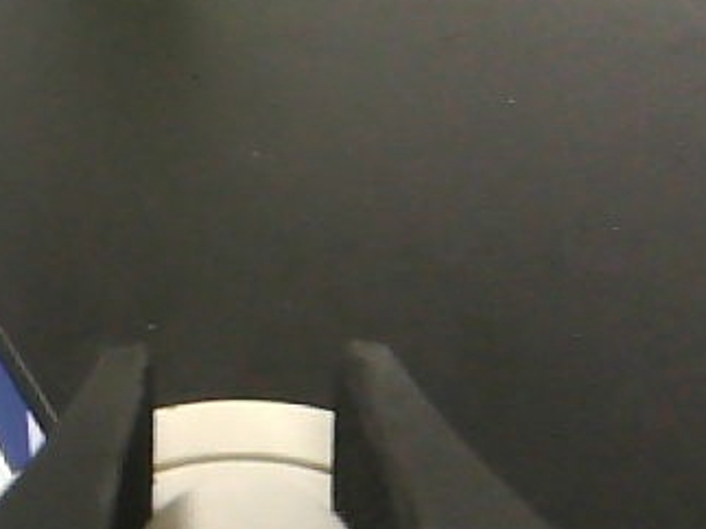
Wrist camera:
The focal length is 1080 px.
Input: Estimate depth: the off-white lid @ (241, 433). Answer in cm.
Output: 13.1 centimeters.
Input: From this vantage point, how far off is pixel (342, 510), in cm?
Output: 10.8 centimeters.
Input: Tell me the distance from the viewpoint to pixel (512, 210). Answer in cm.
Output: 64.1 centimeters.
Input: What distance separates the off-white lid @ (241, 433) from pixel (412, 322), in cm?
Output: 42.0 centimeters.
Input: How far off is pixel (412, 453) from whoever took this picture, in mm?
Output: 94 millimeters.
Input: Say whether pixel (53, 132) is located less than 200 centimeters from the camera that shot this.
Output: Yes.
